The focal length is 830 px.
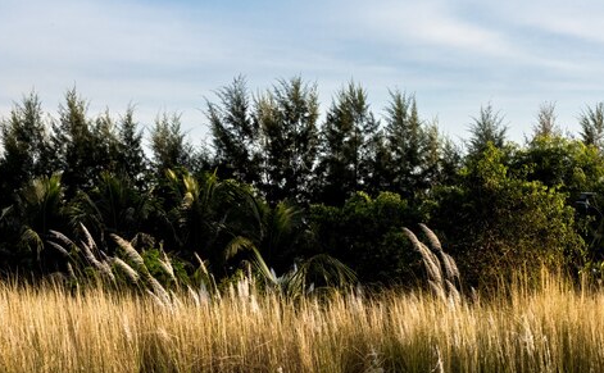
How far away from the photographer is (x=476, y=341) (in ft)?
18.4

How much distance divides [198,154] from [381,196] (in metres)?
8.94

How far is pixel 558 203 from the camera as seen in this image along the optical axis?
1263 centimetres

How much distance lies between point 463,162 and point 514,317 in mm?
17066

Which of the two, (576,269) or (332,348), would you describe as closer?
(332,348)

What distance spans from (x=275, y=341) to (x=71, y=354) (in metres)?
1.42

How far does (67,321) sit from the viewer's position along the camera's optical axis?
21.4 ft

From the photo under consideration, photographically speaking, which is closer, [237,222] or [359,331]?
[359,331]

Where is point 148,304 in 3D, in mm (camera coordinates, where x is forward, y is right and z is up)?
(7018, -1312, -1006)

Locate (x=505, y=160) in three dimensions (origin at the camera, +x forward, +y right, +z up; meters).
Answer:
(16.27, 3.96, 0.50)

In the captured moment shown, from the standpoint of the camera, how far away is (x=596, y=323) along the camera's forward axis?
585cm

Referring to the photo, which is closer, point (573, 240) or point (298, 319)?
point (298, 319)

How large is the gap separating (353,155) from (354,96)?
1761 millimetres

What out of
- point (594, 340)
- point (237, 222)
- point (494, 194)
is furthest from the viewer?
point (237, 222)

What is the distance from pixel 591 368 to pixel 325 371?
1.73m

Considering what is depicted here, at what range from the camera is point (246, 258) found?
58.0ft

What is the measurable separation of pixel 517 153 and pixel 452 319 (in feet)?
34.9

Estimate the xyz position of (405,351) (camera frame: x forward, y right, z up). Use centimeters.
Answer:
(584, 72, -115)

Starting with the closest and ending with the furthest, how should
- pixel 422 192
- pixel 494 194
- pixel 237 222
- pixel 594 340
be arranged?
pixel 594 340
pixel 494 194
pixel 237 222
pixel 422 192

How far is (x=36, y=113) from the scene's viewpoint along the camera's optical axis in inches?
1006

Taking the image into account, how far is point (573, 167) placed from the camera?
16.3 meters

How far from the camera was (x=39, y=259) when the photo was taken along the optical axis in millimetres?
16913

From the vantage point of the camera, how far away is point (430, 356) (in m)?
5.74
